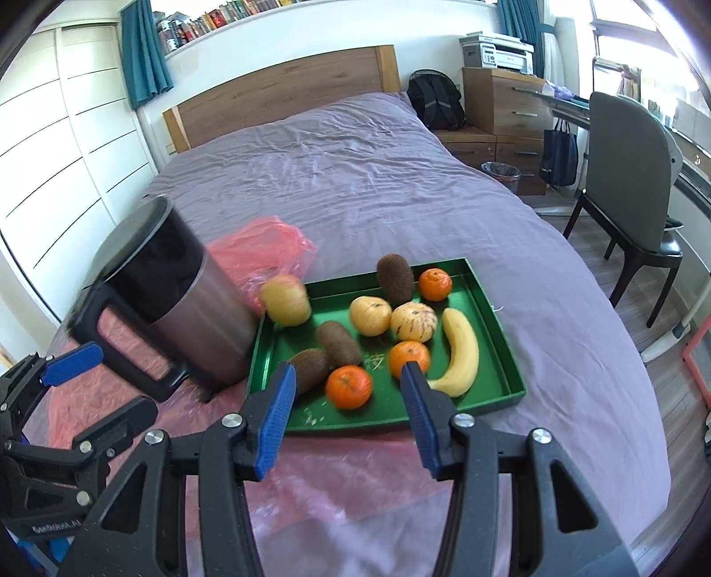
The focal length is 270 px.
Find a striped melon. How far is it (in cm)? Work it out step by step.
Location: (413, 322)
Endpoints: (391, 319), (437, 324)
Apparent span = sqrt((437 - 391)^2 + (324 - 319)^2) = 46 px
Actual span ≈ 5.3 cm
Depth = focal length * actual span / apparent span = 270 * 5.3 / 46 = 31.1 cm
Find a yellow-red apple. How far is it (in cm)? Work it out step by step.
Location: (285, 300)
Endpoints: (273, 276), (296, 326)
Apparent span = sqrt((296 - 273)^2 + (326 - 276)^2) = 55 px
Actual span ≈ 7.3 cm
Depth = focal length * actual span / apparent span = 270 * 7.3 / 55 = 35.8 cm
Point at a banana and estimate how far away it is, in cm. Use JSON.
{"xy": [459, 354], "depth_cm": 26.7}
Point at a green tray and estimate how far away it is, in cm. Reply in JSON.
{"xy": [399, 424], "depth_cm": 23.3}
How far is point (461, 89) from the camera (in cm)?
130.2
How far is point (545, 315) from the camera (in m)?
0.292
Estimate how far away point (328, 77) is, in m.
1.241
